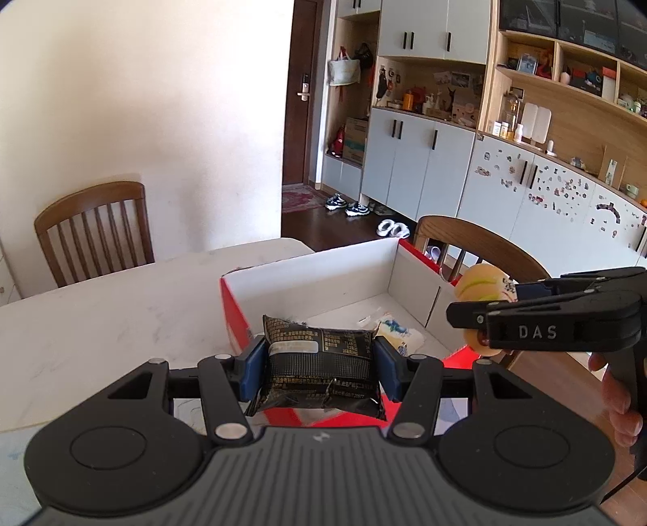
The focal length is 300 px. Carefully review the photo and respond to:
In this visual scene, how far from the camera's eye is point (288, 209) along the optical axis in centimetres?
266.6

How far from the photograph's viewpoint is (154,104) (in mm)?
835

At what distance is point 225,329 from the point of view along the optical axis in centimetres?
41.3

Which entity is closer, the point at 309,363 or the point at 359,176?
the point at 309,363

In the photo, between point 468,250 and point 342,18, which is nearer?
point 468,250

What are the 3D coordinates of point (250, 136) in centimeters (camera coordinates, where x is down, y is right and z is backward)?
(-53.6, -28.2, -111.6)

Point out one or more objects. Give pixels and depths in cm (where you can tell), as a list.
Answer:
- wooden chair (95, 231): 88.9 cm
- pale packet (398, 336)
- black foil snack packet (318, 363): 12.3 cm

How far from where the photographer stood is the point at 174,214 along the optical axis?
109.9 centimetres

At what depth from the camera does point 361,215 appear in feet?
8.736

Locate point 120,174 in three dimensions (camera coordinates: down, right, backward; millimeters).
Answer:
(-349, -731, -891)

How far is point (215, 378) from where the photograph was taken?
0.087 metres

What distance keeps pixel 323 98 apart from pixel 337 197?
1013 mm

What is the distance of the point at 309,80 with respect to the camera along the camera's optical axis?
2602 mm

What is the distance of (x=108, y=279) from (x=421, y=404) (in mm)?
582

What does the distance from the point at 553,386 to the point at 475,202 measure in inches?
47.90

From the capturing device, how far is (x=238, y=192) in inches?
47.96

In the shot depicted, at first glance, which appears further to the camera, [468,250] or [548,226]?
[548,226]

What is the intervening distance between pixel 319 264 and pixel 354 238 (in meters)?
1.965
